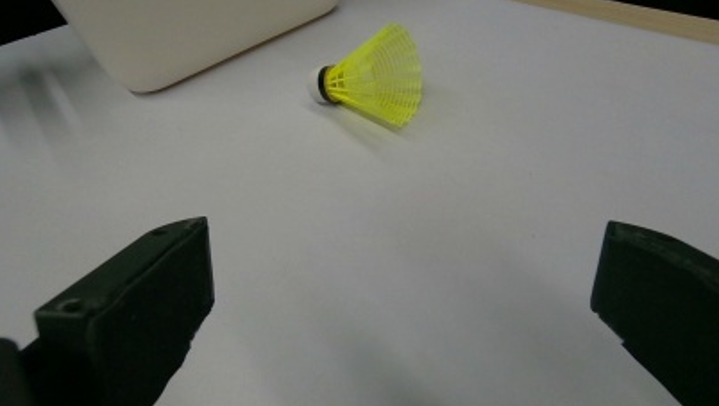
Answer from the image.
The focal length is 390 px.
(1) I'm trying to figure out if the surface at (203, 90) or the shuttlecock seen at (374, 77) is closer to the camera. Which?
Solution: shuttlecock seen at (374, 77)
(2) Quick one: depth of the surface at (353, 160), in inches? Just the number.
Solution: 9.8
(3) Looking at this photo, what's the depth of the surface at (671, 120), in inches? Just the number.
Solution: 9.2
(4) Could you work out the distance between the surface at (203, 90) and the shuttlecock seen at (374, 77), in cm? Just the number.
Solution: 16.7
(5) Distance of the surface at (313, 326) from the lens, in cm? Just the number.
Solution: 17.7
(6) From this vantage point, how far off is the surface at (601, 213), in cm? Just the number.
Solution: 19.5
